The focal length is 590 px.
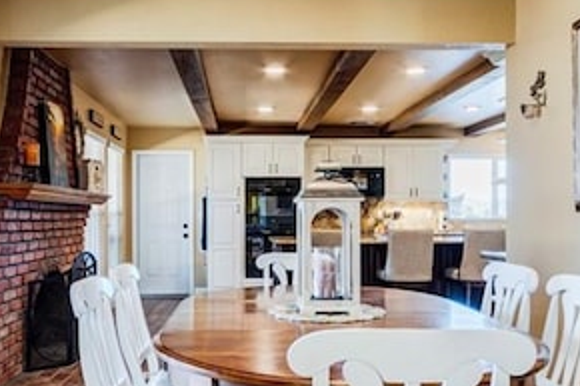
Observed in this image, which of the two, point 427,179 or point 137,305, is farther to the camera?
point 427,179

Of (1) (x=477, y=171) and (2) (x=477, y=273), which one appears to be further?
(1) (x=477, y=171)

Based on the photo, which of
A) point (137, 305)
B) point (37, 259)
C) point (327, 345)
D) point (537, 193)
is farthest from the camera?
point (37, 259)

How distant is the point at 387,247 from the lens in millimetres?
6441

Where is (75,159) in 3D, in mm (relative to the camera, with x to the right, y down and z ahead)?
(-1784, -276, 4831)

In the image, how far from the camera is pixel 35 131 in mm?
4043

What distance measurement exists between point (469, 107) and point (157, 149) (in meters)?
4.00

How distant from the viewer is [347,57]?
4011mm

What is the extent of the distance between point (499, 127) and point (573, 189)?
486 cm

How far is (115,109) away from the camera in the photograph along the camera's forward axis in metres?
6.55

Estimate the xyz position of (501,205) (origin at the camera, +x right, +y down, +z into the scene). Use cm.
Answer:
(289, 18, 811)

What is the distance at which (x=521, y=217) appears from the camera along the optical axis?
129 inches

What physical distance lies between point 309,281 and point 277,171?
5305 mm

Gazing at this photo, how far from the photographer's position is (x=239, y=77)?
5.01 metres

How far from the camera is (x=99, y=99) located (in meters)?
5.99

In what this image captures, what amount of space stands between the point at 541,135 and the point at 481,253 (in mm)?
2765

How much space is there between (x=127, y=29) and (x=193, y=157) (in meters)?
4.72

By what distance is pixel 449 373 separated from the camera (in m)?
1.11

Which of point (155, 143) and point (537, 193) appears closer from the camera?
point (537, 193)

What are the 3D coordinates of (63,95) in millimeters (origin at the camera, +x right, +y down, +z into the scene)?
(-1818, -778, 4679)

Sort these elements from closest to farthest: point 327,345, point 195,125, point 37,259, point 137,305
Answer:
1. point 327,345
2. point 137,305
3. point 37,259
4. point 195,125

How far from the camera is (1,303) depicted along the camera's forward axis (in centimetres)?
353

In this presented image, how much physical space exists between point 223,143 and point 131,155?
4.41 feet
